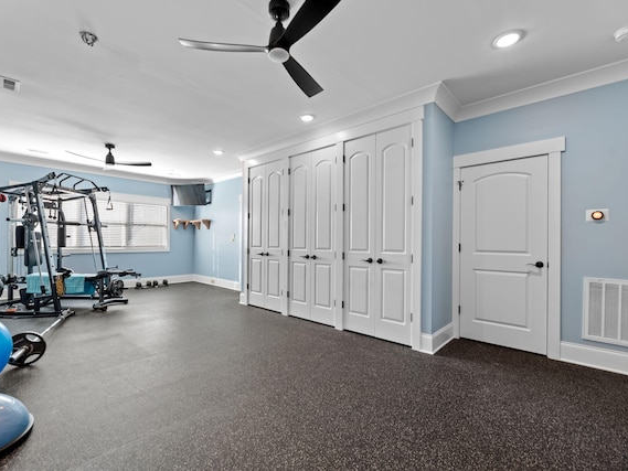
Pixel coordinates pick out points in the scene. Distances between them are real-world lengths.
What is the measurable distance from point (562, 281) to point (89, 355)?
4.80 m

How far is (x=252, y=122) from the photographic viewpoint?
404 cm

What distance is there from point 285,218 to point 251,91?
1.99 metres

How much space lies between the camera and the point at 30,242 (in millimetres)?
4583

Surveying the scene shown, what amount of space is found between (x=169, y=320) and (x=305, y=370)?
2566 mm

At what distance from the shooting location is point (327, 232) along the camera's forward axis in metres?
4.14

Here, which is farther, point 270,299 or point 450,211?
point 270,299

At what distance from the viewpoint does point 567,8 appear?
207 cm

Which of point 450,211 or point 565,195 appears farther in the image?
point 450,211

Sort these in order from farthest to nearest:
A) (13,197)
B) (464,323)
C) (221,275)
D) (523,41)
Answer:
(221,275) > (13,197) > (464,323) > (523,41)

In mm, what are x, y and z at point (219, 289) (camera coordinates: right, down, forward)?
(-2238, 1266, 6945)

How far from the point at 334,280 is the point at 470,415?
220 centimetres

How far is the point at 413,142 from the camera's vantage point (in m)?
3.33

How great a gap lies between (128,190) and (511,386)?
26.2 feet

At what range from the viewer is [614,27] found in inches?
89.4

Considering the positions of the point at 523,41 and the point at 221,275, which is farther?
the point at 221,275

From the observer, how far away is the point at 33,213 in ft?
15.0

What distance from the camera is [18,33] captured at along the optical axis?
7.21 feet

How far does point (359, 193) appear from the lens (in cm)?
378

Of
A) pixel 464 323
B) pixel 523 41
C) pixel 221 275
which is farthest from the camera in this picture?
pixel 221 275

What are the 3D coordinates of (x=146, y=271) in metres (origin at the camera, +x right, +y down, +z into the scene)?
(-4.19, 0.90, 7.31)

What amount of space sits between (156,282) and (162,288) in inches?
14.1

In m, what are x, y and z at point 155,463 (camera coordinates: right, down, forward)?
(-0.84, 1.20, 1.54)
